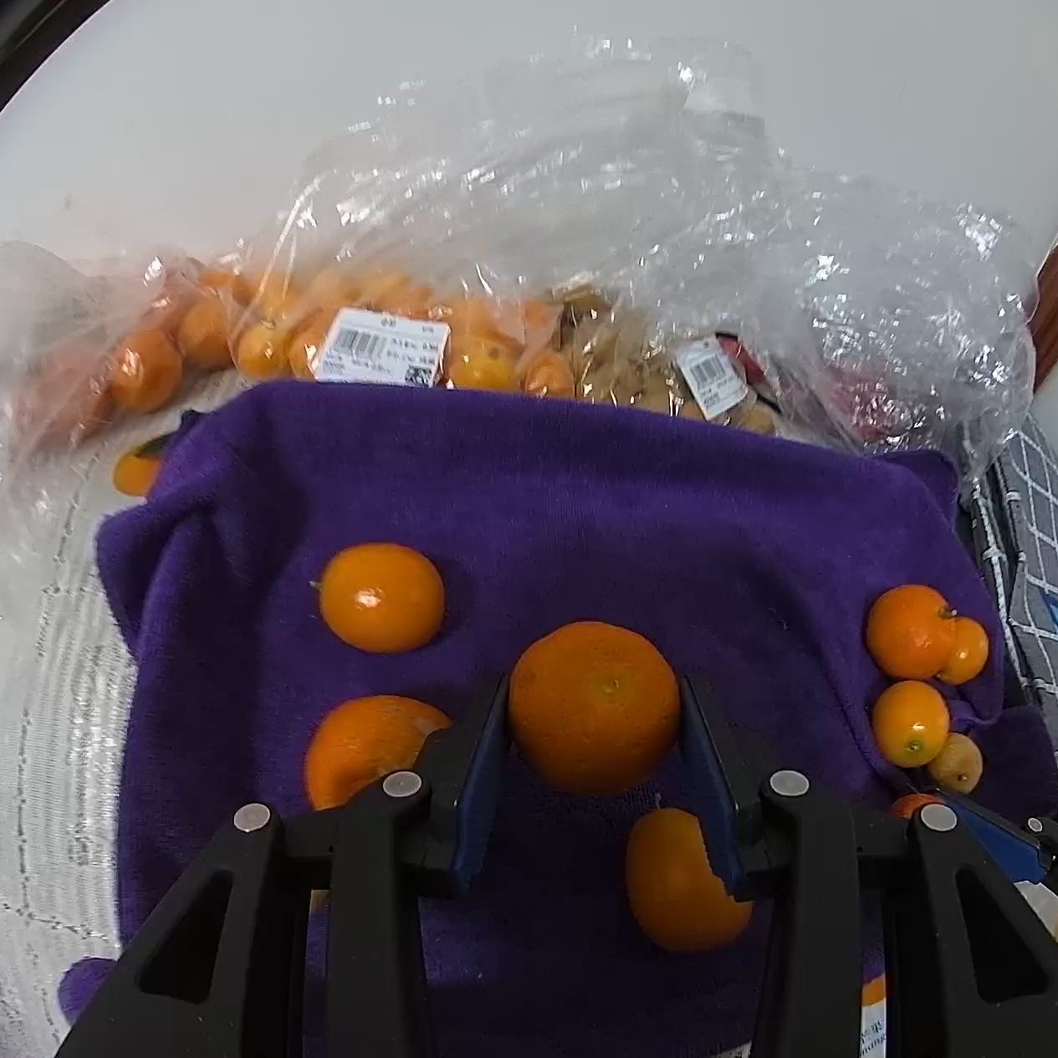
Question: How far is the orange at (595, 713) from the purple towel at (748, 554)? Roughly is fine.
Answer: The orange at (595, 713) and the purple towel at (748, 554) sit about 13 cm from each other.

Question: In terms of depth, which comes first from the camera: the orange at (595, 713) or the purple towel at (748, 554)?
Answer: Of the orange at (595, 713) and the purple towel at (748, 554), nearest the camera position is the orange.

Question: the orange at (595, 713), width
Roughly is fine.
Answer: The estimated width of the orange at (595, 713) is 4 cm.

